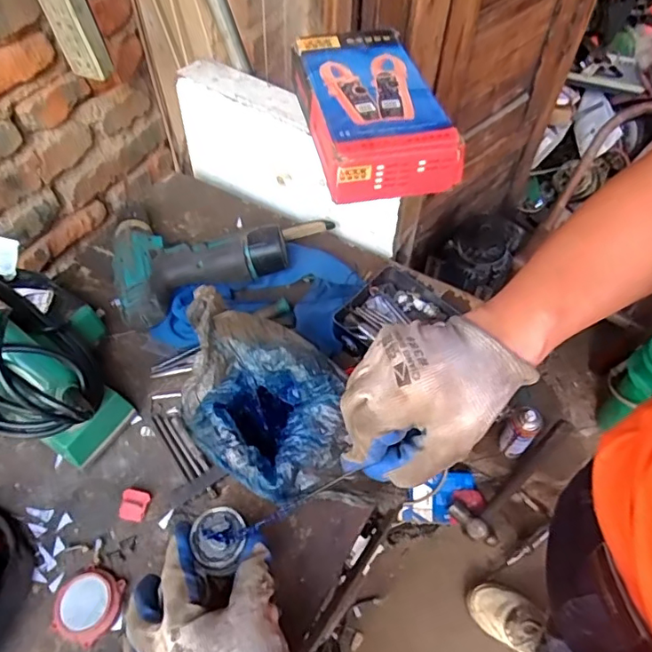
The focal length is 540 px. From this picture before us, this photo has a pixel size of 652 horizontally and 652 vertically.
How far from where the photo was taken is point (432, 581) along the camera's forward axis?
129.6cm

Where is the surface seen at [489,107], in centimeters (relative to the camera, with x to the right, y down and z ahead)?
(34.0, -45.4, 112.0)

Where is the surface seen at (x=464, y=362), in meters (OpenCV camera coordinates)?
(0.086, 0.023, 0.335)

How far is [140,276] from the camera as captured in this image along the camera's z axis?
619 millimetres

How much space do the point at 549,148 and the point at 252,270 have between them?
116.7cm

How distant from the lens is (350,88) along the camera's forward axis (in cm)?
60.8

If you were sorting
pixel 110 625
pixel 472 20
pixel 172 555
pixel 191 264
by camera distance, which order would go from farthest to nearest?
pixel 472 20
pixel 191 264
pixel 110 625
pixel 172 555

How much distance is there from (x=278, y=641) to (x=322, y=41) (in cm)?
63.6

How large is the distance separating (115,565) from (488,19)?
3.180 ft

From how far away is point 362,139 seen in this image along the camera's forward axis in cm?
55.6

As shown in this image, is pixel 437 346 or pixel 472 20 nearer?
pixel 437 346

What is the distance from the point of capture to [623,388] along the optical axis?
122.5 centimetres

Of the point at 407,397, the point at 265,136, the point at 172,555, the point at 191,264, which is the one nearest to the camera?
the point at 407,397

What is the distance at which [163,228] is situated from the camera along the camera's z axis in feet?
2.387

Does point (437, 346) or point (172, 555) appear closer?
point (437, 346)

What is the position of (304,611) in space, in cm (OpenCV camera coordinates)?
(-1.9, 24.5, 46.3)

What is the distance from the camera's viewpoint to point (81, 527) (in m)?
0.504

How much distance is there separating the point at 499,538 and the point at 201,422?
3.683ft

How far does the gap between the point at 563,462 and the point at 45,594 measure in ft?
4.132

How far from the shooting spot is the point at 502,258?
1284 millimetres

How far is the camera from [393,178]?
1.841ft

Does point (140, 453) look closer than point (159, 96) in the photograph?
Yes

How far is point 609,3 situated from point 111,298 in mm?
1431
